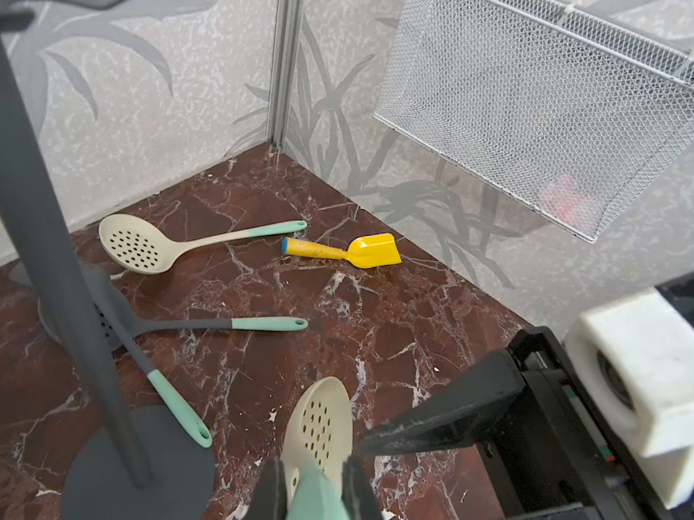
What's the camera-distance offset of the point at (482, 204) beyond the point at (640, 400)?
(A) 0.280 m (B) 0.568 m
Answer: B
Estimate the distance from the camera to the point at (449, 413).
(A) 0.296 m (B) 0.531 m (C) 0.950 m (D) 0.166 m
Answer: D
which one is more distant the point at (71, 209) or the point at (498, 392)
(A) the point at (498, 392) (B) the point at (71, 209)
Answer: B
